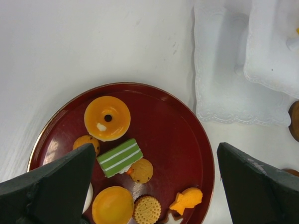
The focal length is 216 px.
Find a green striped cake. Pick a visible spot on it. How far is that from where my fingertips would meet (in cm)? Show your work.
Where the fingertips would meet: at (155, 146), depth ≈ 14.9 cm
Green striped cake: at (120, 157), depth ≈ 33.1 cm
Ahead = object depth − fingertip depth = 33.1 − 14.9 = 18.2 cm
Right of the fingertips ≈ -5.7 cm
Down from the fingertips ≈ 3.9 cm
Straight-line distance = √(ahead² + right² + down²) = √(18.2² + (-5.7)² + 3.9²) = 19.5 cm
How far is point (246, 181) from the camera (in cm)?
10.3
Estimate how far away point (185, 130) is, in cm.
40.6
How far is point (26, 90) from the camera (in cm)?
32.3
